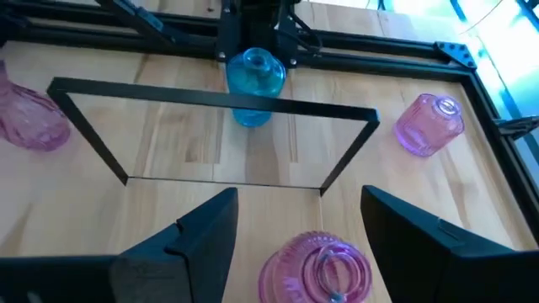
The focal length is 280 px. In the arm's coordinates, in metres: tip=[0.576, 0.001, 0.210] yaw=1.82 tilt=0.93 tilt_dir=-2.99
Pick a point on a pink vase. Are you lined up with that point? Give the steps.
Pink vase: at (34, 124)
Going straight down, the gripper lands at: (263, 269)
Offset right in the image ≈ -0.241 m
Offset up in the image ≈ 0.129 m
Image right, in the arm's axes = (cos(yaw), sin(yaw)) = (cos(1.82), sin(1.82)) = (-0.247, 0.969)
Image up, in the arm's axes = (-sin(yaw), cos(yaw)) = (-0.969, -0.247)
Move = offset right * image right + offset up * image up = -0.241 * (-0.247, 0.969) + 0.129 * (-0.969, -0.247) = (-0.065, -0.265) m
Goal = tip + move = (0.576, 0.001) + (-0.065, -0.265) = (0.511, -0.264) m
Distance to move = sqrt((-0.065)^2 + (-0.265)^2) = 0.273 m
Lined up (within 0.02 m)? 0.273 >= 0.02, so no
